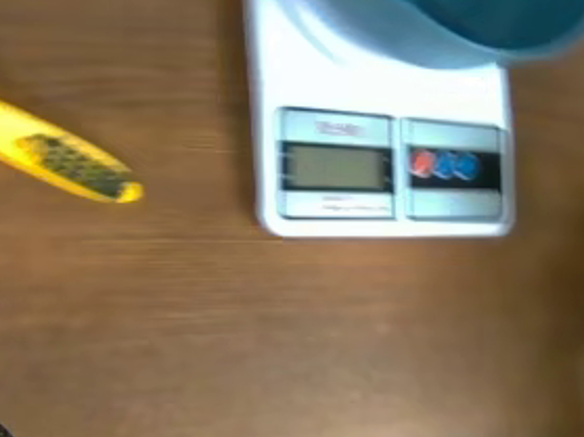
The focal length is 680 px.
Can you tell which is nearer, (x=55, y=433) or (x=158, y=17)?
(x=55, y=433)

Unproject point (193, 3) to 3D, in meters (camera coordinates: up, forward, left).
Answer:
(0.109, 0.353, 0.049)

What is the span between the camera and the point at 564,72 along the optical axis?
45.1 centimetres

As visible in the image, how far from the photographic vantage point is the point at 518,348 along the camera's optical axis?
0.39 m

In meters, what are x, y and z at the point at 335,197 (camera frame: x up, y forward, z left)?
(0.010, 0.344, -0.023)

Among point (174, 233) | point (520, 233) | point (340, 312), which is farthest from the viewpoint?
point (520, 233)

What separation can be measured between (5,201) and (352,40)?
0.18 m

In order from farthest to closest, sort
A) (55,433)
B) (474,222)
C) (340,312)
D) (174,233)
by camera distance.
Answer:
(474,222), (340,312), (174,233), (55,433)

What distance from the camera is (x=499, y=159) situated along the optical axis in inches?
15.24

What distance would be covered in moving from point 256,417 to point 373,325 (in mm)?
79

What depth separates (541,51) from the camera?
11.89 inches

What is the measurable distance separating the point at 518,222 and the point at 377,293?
0.364 feet

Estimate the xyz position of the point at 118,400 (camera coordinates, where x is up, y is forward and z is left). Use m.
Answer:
(-0.080, 0.301, 0.075)

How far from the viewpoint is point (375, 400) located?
349 mm

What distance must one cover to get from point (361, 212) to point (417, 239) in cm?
4.8

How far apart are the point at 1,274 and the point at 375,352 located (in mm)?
182

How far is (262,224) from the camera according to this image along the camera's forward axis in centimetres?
34.2

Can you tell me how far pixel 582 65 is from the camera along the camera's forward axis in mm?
459

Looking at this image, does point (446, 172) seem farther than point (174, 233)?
Yes

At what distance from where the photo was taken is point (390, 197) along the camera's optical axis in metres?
0.36

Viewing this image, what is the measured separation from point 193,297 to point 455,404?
0.16m

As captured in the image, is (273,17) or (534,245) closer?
(273,17)

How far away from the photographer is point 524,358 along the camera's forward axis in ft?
1.28
